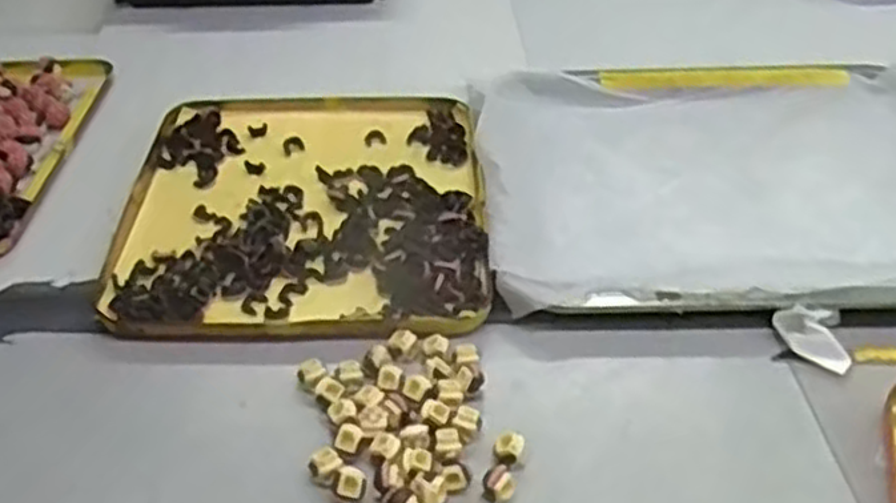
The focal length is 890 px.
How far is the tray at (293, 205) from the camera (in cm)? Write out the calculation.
Opposite edges: (102, 270), (489, 267)
Actual size ≈ 26.8 cm
Size in the image = √((489 − 102)² + (270 − 267)²) = 387 px
Depth = focal length × actual size / size in the image = 890 × 26.8 / 387 = 61.6 cm
